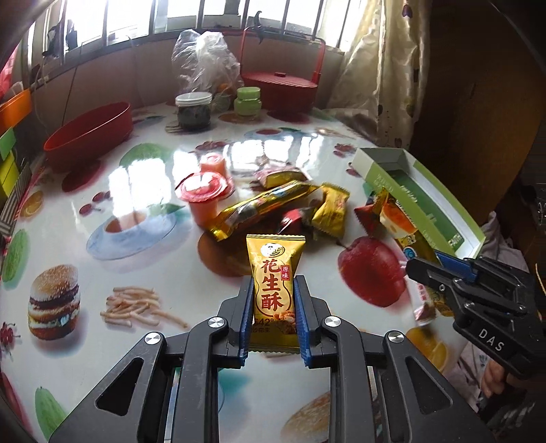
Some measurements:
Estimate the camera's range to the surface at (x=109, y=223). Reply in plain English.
Estimated at 18.5cm.
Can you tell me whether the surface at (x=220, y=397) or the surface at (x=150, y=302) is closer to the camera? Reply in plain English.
That's the surface at (x=220, y=397).
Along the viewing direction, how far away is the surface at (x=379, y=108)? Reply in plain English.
The camera is 59.3cm from the surface at (x=379, y=108).
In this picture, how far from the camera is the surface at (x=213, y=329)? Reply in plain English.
Maybe 7.2cm.
